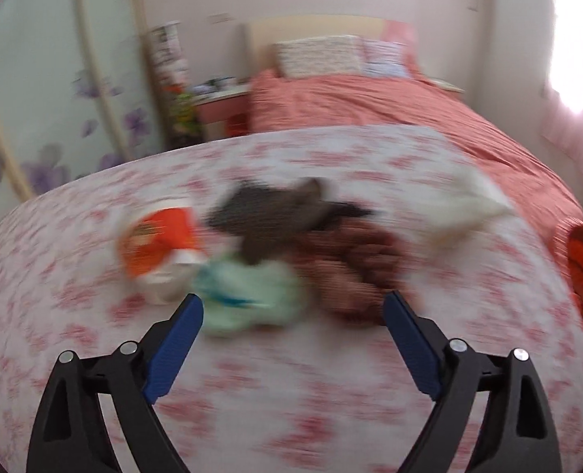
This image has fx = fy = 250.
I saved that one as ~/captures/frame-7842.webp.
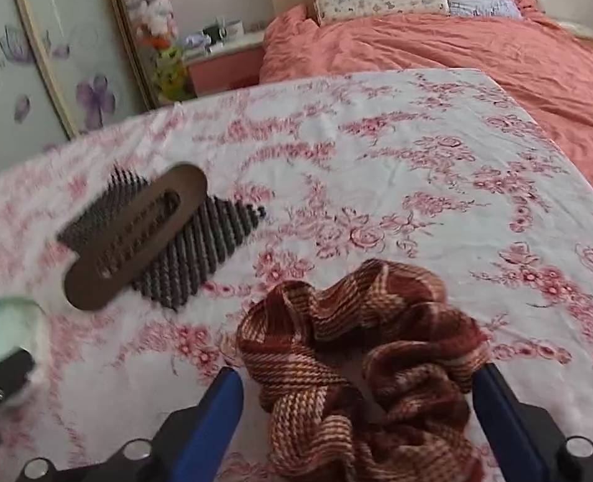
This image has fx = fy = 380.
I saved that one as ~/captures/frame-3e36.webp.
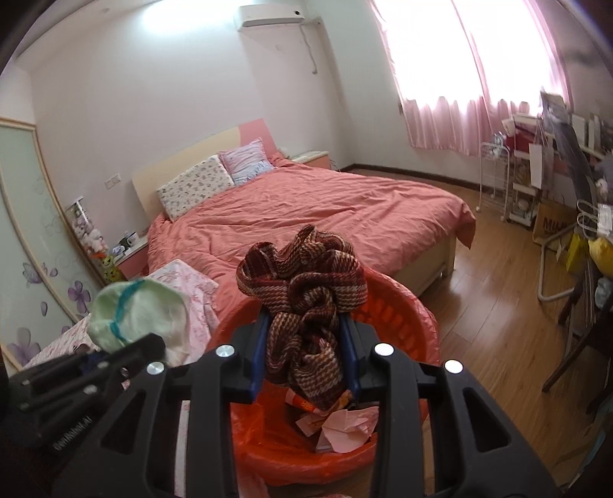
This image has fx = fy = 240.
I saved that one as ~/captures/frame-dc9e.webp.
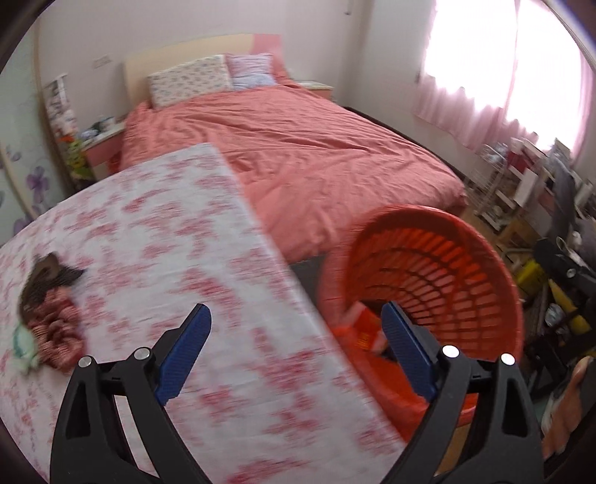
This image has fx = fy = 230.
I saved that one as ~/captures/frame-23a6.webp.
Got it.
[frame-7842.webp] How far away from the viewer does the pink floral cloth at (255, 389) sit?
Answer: 139 mm
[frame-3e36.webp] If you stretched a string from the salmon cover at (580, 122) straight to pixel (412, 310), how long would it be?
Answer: 975 mm
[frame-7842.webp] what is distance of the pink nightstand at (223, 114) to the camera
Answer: 1697 mm
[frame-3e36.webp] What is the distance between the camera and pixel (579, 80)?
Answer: 937 mm
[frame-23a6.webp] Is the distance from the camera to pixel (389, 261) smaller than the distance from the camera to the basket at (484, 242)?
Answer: no
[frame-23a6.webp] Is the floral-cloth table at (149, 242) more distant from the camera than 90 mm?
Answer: yes
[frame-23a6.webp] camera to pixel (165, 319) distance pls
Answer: 164 mm
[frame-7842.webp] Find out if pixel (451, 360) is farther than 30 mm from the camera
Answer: yes
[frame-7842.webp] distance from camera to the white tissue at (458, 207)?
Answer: 176 mm
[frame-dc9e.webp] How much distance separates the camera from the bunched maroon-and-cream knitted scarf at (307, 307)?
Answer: 107 mm
